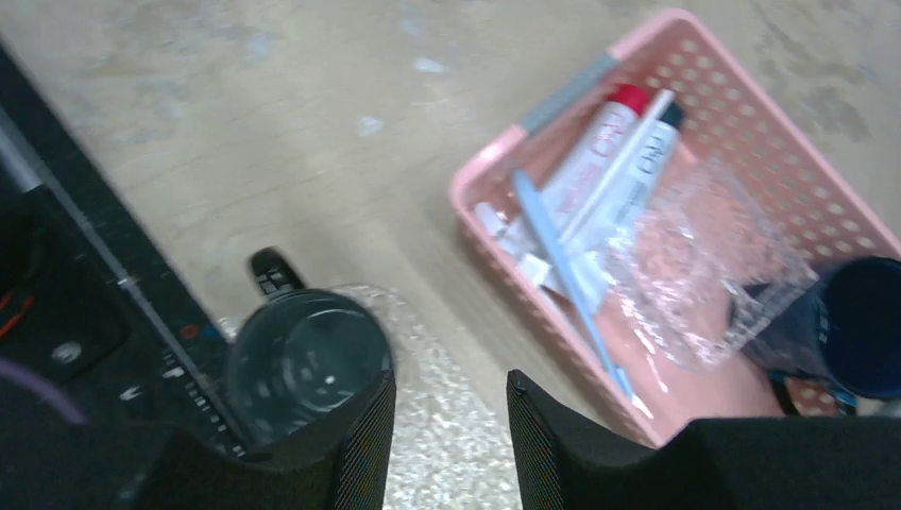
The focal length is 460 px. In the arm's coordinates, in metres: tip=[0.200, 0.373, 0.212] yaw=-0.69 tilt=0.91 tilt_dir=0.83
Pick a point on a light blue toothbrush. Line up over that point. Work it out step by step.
Light blue toothbrush: at (560, 260)
Going straight down, the gripper lands at: (433, 354)
Error right in the image ≈ 0.089 m
Error up in the image ≈ 0.066 m
Image right, in the arm's axes = (cos(yaw), sin(yaw)) = (cos(-0.69), sin(-0.69)) = (0.771, -0.637)
Image up, in the arm's axes = (-sin(yaw), cos(yaw)) = (0.637, 0.771)
Move = error right * image right + error up * image up = 0.089 * (0.771, -0.637) + 0.066 * (0.637, 0.771) = (0.111, -0.006) m
New position = tip + move = (0.200, 0.373) + (0.111, -0.006) = (0.311, 0.367) m
Length of the move = sqrt(0.111^2 + (-0.006)^2) = 0.111 m
Lined up already (within 0.02 m)? 0.111 >= 0.02, so no
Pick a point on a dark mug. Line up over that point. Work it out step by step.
Dark mug: at (303, 361)
Going straight down, the gripper lands at: (433, 354)
Error right in the image ≈ -0.075 m
Error up in the image ≈ -0.001 m
Image right, in the arm's axes = (cos(yaw), sin(yaw)) = (cos(-0.69), sin(-0.69)) = (0.771, -0.637)
Image up, in the arm's axes = (-sin(yaw), cos(yaw)) = (0.637, 0.771)
Move = error right * image right + error up * image up = -0.075 * (0.771, -0.637) + (-0.001) * (0.637, 0.771) = (-0.058, 0.047) m
New position = tip + move = (0.200, 0.373) + (-0.058, 0.047) = (0.142, 0.420) m
Length of the move = sqrt((-0.058)^2 + 0.047^2) = 0.075 m
Lined up already (within 0.02 m)? 0.075 >= 0.02, so no
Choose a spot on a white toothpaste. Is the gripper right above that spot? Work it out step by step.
White toothpaste: at (635, 175)
Going straight down, the gripper lands at: (433, 354)
Error right in the image ≈ 0.148 m
Error up in the image ≈ 0.130 m
Image right, in the arm's axes = (cos(yaw), sin(yaw)) = (cos(-0.69), sin(-0.69)) = (0.771, -0.637)
Image up, in the arm's axes = (-sin(yaw), cos(yaw)) = (0.637, 0.771)
Move = error right * image right + error up * image up = 0.148 * (0.771, -0.637) + 0.130 * (0.637, 0.771) = (0.197, 0.006) m
New position = tip + move = (0.200, 0.373) + (0.197, 0.006) = (0.397, 0.379) m
Length of the move = sqrt(0.197^2 + 0.006^2) = 0.197 m
Lined up (within 0.02 m)? 0.197 >= 0.02, so no
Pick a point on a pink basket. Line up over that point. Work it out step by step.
Pink basket: at (499, 170)
Going straight down, the gripper lands at: (433, 354)
Error right in the image ≈ 0.041 m
Error up in the image ≈ 0.121 m
Image right, in the arm's axes = (cos(yaw), sin(yaw)) = (cos(-0.69), sin(-0.69)) = (0.771, -0.637)
Image up, in the arm's axes = (-sin(yaw), cos(yaw)) = (0.637, 0.771)
Move = error right * image right + error up * image up = 0.041 * (0.771, -0.637) + 0.121 * (0.637, 0.771) = (0.109, 0.067) m
New position = tip + move = (0.200, 0.373) + (0.109, 0.067) = (0.309, 0.440) m
Length of the move = sqrt(0.109^2 + 0.067^2) = 0.128 m
Lined up already (within 0.02 m)? 0.128 >= 0.02, so no
